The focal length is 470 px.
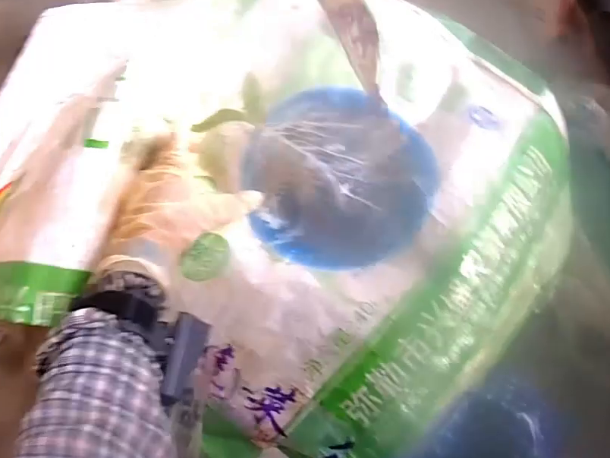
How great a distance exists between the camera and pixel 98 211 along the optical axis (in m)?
0.367

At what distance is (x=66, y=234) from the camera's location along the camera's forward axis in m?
0.346

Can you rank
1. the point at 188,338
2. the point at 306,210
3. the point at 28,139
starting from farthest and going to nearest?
the point at 28,139, the point at 306,210, the point at 188,338

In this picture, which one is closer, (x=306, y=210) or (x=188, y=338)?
(x=188, y=338)

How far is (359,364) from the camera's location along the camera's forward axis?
1.174ft

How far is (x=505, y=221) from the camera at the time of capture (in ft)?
1.318

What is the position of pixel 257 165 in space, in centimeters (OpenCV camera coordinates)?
(-4.5, -6.1, 44.4)

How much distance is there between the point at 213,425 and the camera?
1.178 feet

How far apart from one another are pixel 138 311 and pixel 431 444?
248mm

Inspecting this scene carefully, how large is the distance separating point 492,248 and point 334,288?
5.78 inches

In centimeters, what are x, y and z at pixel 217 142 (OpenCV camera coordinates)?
(-8.7, -8.9, 46.5)

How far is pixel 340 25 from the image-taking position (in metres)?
0.286

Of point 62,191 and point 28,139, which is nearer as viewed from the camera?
point 62,191

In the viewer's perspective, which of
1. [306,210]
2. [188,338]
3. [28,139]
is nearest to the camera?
[188,338]

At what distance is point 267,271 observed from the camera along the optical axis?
1.296 ft

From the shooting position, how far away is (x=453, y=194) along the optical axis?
39.9 centimetres

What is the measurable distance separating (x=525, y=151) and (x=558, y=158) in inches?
2.01

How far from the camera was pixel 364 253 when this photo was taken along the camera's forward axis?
39.5 centimetres

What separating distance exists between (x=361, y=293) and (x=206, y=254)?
0.142 metres

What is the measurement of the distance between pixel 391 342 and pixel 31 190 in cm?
33.5

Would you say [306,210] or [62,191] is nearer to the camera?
[62,191]

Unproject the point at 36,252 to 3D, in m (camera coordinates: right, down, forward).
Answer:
(-0.220, 0.015, 0.338)

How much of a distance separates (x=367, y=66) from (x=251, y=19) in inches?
8.81
